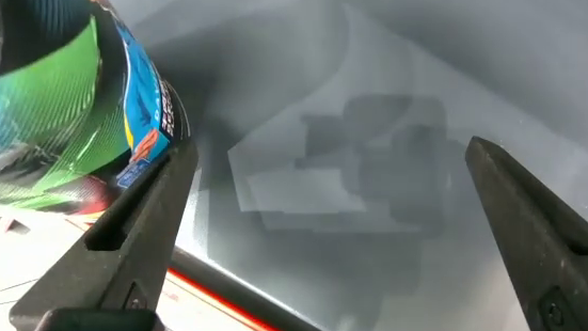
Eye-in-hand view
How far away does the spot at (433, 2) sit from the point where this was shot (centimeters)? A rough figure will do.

18

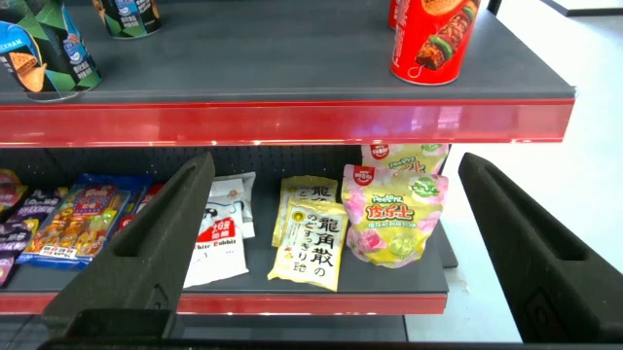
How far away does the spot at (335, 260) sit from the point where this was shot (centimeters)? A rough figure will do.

64

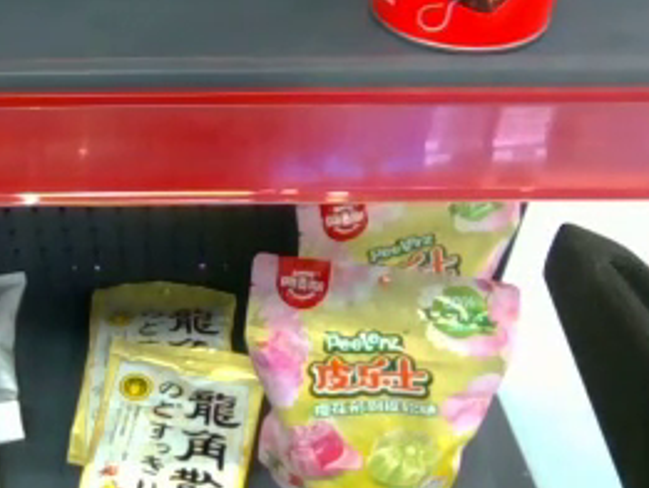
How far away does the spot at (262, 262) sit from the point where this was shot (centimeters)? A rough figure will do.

58

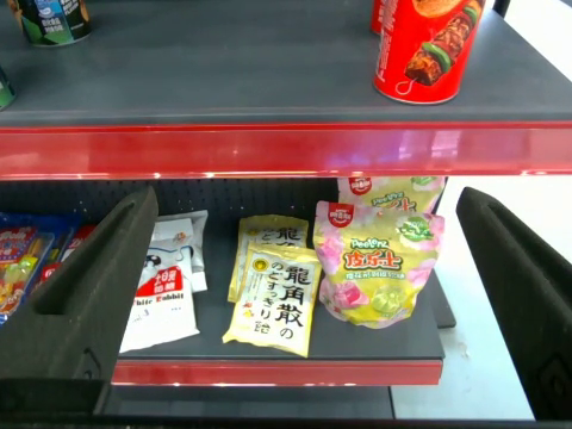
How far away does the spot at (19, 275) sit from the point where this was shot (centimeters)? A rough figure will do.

68

